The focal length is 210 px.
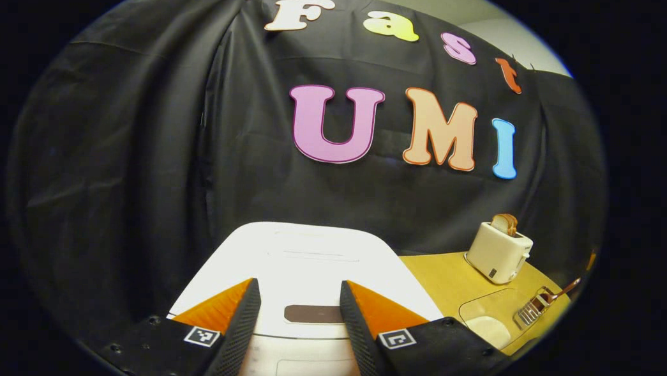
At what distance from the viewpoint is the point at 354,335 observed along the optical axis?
0.09 metres

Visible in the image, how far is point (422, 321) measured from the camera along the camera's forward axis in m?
0.08

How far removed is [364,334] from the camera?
2.91 inches

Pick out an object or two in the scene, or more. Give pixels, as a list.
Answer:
- dark button [313,313]

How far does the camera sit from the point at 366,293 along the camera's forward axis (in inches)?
4.74

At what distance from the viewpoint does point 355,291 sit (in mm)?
123

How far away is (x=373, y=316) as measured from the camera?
90 mm

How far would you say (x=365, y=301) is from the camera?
109 millimetres

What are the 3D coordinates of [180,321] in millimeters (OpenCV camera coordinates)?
(-71, 75, 57)

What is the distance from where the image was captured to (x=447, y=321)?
0.07 meters
